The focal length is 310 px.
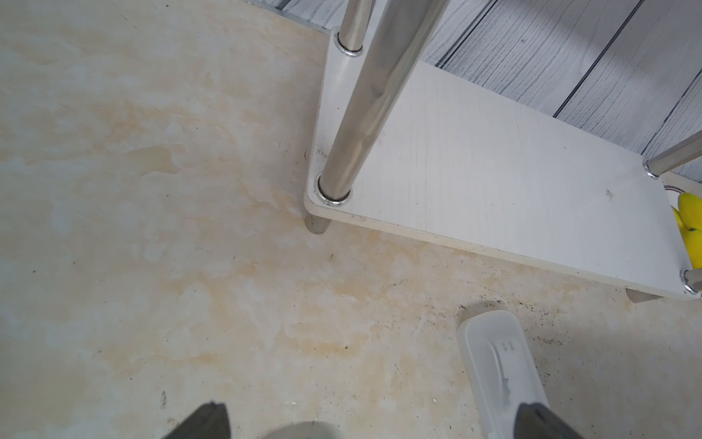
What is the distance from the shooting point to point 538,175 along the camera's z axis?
342mm

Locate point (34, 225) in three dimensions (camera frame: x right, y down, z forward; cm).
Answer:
(-22.7, 0.5, 23.3)

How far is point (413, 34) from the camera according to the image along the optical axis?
13.2 cm

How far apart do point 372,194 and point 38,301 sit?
24.6 cm

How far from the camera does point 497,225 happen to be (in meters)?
0.293

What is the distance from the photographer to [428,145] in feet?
0.994

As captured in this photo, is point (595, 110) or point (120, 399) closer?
point (120, 399)

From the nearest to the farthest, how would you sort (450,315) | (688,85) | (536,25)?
(450,315) < (536,25) < (688,85)

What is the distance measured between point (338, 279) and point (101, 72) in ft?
0.898

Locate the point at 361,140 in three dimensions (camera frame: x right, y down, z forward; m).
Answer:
(0.007, -0.043, 0.188)

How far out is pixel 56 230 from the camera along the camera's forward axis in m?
0.236

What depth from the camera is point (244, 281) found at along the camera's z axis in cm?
26.3

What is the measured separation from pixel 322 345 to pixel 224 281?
0.096 meters

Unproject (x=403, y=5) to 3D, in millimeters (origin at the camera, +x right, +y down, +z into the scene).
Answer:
(22, -81, 130)

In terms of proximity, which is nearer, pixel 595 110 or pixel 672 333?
pixel 672 333

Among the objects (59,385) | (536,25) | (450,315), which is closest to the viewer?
(59,385)

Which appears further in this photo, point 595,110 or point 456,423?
point 595,110

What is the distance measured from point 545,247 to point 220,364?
0.311 meters

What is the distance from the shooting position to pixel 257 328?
0.828ft

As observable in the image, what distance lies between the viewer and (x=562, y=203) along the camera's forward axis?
1.107 feet

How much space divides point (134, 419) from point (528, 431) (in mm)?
242

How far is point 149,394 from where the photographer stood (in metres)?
0.215

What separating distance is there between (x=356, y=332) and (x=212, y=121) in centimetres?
23.3
